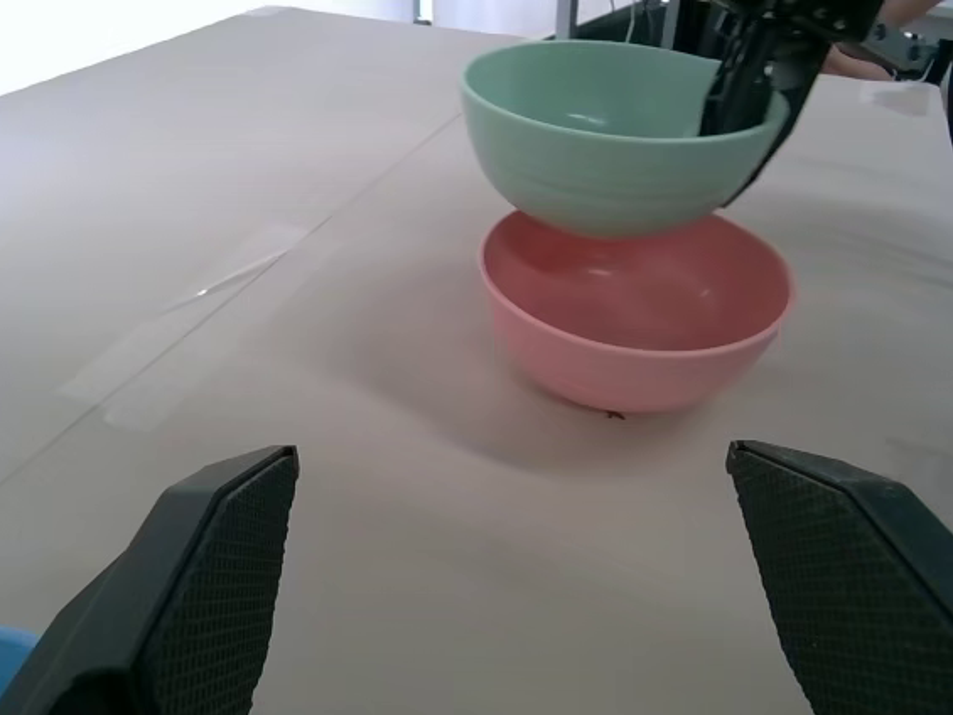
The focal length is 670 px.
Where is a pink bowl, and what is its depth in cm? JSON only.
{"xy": [646, 324], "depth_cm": 32.2}
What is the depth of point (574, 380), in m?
0.264
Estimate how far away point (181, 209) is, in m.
0.449
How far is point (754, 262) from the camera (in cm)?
28.4
